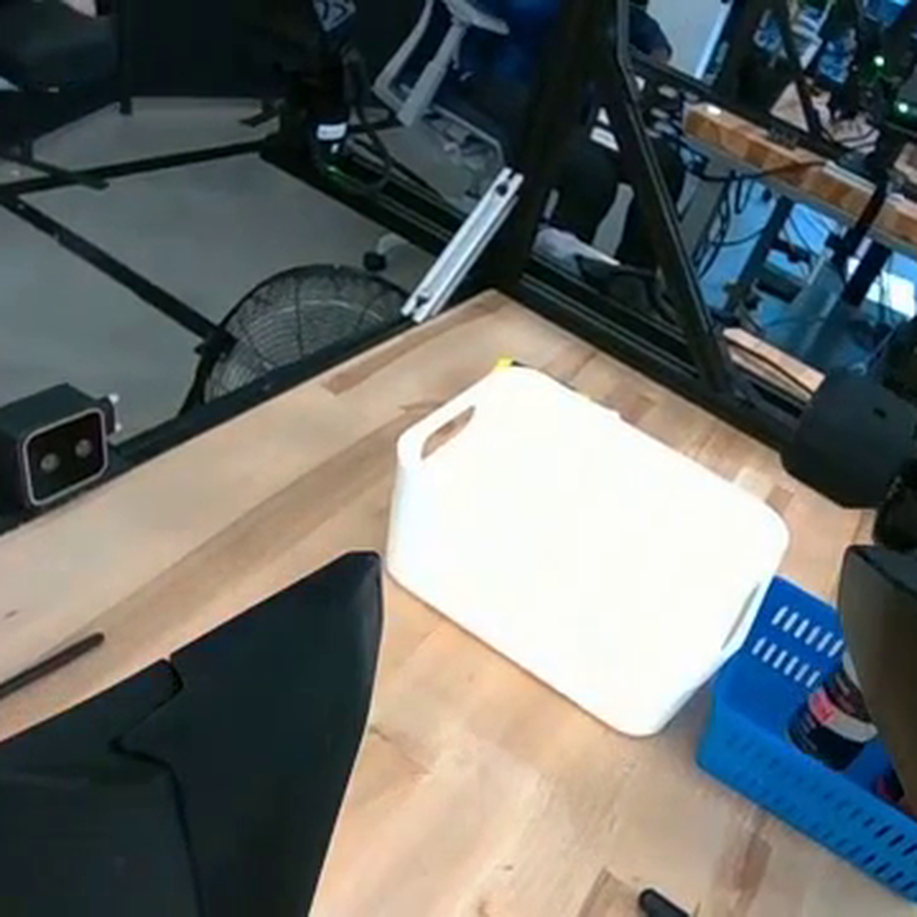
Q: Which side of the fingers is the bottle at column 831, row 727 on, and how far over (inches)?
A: right 4.5in
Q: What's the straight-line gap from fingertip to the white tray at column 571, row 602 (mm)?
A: 288mm
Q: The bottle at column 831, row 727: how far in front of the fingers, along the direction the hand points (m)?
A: 0.212m
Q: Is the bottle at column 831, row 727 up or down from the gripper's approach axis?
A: down
